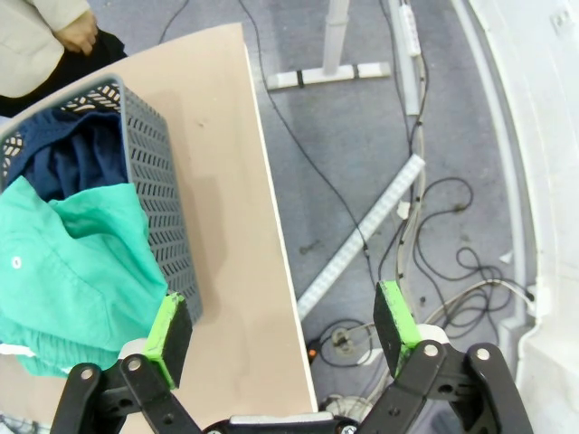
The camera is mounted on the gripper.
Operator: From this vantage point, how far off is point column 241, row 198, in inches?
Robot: around 15.6 inches
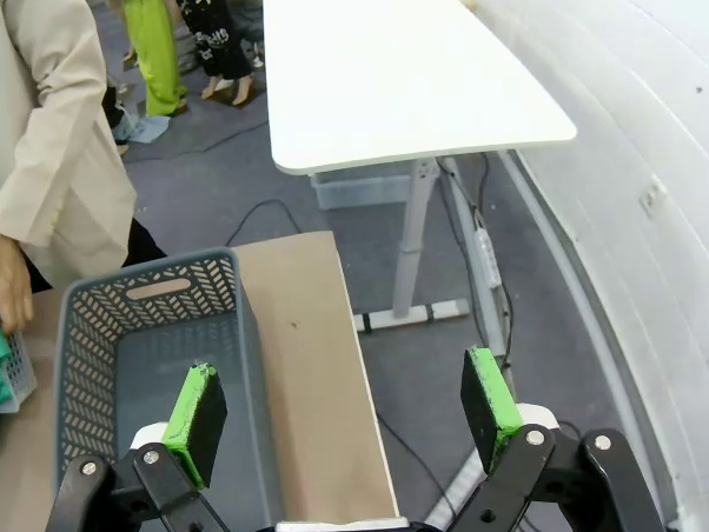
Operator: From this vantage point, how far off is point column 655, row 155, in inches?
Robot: around 40.2 inches
